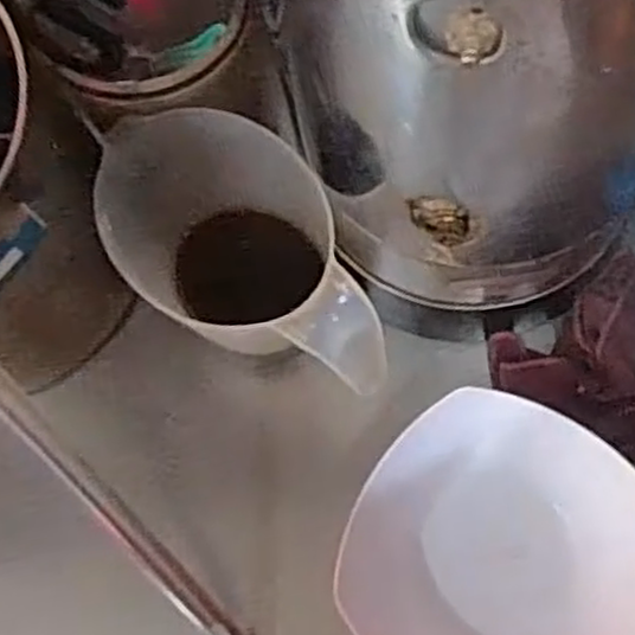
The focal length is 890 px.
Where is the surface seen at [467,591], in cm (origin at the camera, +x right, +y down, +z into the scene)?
(9.3, 16.9, 54.8)

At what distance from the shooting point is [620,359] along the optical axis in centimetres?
54.4

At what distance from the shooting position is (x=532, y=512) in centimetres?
54.8

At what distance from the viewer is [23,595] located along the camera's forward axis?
2.035 ft

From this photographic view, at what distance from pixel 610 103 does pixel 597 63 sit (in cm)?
2.4

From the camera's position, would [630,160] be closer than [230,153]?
Yes

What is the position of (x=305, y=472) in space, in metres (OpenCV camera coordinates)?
(-0.007, 0.100, 0.585)

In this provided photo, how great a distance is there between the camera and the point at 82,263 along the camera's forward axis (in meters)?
0.579

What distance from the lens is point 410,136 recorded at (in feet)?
1.303

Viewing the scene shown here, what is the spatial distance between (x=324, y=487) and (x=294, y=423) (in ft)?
0.151

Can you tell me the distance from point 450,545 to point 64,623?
0.851ft

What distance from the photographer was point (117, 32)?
1.739ft

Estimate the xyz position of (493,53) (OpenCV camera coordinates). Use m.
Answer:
(0.056, -0.084, 0.276)

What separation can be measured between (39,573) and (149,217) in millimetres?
253

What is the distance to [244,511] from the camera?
1.933ft

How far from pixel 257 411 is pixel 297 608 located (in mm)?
126

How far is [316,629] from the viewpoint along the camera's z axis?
0.558 meters

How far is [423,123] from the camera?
0.393m

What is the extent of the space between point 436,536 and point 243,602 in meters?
0.129
